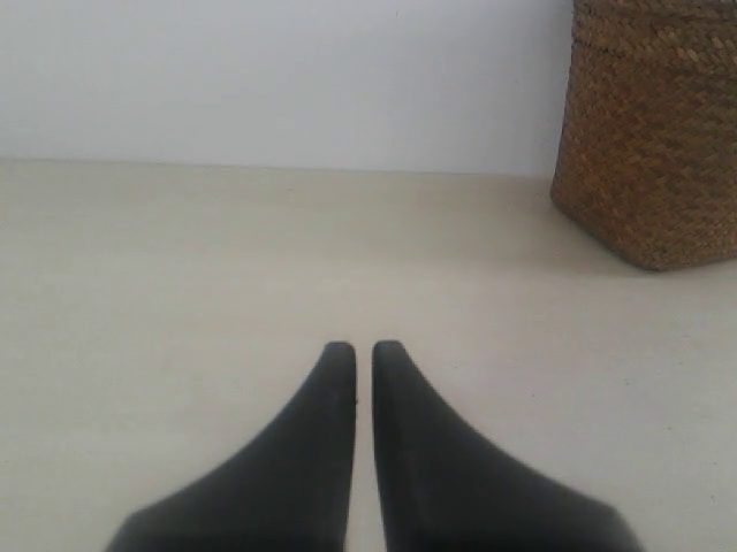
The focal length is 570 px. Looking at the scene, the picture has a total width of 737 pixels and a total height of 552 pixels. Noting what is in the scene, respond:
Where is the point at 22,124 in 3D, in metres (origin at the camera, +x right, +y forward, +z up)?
(-0.407, 0.679, 0.149)

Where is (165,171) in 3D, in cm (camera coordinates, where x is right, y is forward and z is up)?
(-23.9, 67.7, 9.3)

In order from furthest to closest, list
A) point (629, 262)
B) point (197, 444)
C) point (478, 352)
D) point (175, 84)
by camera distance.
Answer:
point (175, 84) > point (629, 262) > point (478, 352) > point (197, 444)

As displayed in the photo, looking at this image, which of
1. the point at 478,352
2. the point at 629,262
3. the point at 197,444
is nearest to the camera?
the point at 197,444

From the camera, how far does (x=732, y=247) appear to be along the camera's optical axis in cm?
48.1

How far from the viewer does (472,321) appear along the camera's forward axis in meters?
0.44

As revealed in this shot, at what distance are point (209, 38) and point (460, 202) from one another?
12.60 inches

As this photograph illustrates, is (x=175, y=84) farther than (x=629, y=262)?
Yes

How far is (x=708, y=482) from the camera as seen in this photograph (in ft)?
1.06

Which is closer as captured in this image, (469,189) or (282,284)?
(282,284)

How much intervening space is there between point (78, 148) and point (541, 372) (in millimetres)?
593

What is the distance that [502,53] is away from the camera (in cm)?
59.5

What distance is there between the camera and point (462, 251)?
1.755 feet

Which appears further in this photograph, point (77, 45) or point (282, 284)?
point (77, 45)

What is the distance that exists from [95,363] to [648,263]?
17.46 inches

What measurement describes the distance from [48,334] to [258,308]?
151mm

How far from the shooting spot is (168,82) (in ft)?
2.08

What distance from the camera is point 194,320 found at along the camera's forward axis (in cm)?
43.8

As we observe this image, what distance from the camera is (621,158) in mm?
468

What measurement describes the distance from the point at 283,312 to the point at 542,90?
1.239 feet

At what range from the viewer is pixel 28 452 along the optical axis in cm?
33.0

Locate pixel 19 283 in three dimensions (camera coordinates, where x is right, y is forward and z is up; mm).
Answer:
(-287, 473, -27)

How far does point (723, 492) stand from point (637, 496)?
0.05 m
